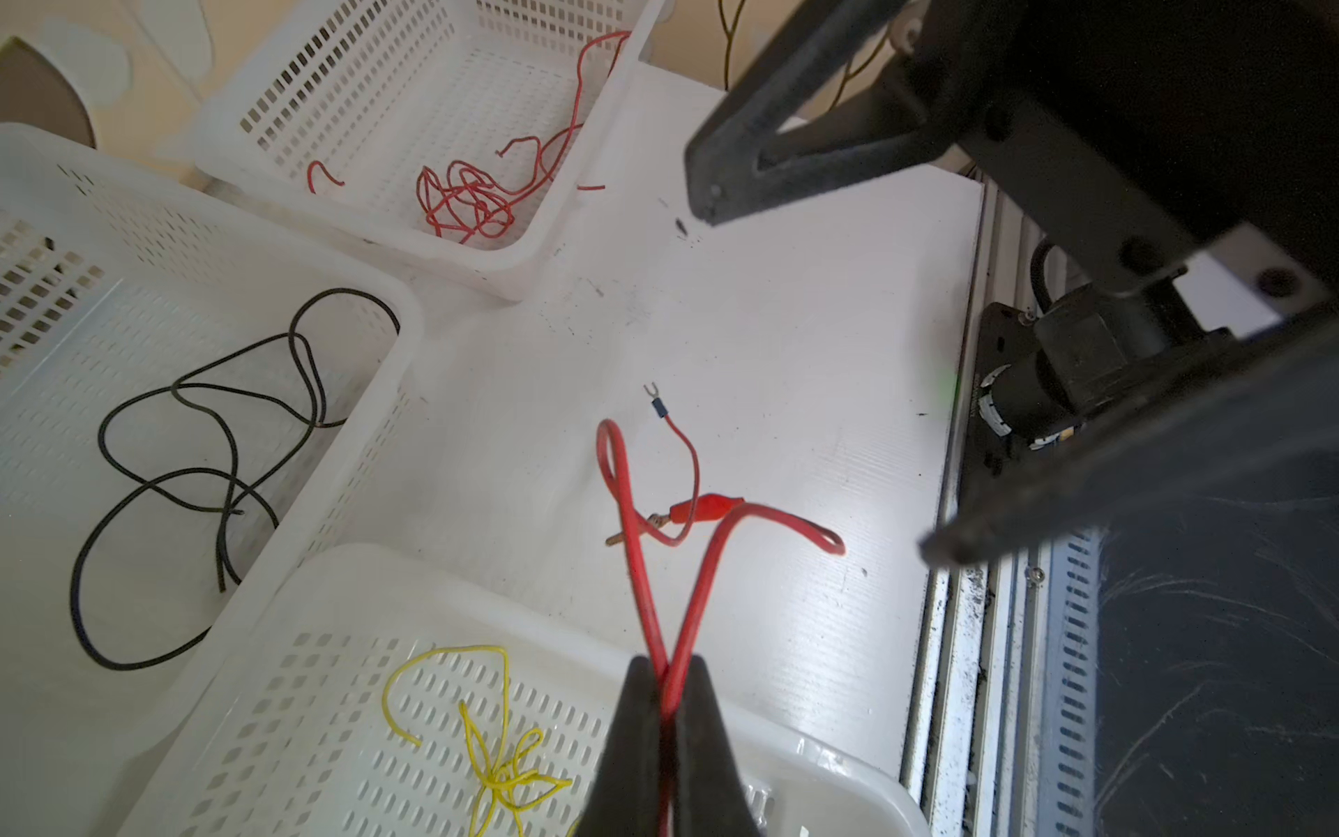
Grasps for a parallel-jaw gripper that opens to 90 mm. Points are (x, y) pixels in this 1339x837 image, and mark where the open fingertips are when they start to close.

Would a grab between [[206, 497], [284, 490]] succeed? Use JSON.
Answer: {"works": true}

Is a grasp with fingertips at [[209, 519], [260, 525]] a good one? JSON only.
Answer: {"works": true}

